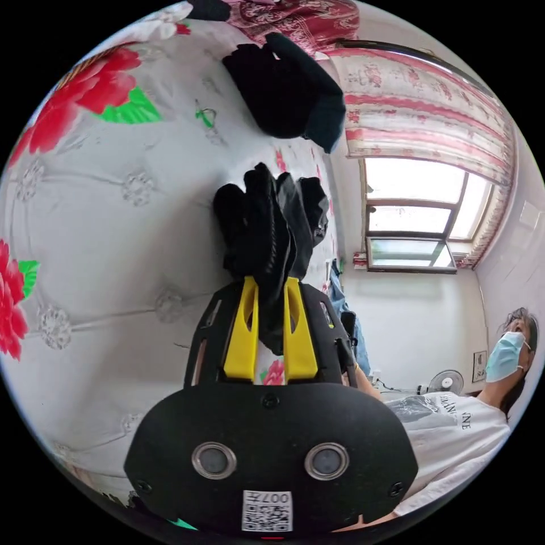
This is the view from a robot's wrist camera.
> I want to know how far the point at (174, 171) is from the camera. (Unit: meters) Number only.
0.14
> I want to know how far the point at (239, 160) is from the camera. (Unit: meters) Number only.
0.25
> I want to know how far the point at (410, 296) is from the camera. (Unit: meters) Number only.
2.02
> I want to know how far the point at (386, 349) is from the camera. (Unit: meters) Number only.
1.94
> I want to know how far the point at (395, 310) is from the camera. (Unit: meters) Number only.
2.08
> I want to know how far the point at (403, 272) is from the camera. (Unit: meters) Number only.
2.06
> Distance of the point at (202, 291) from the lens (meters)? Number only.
0.20
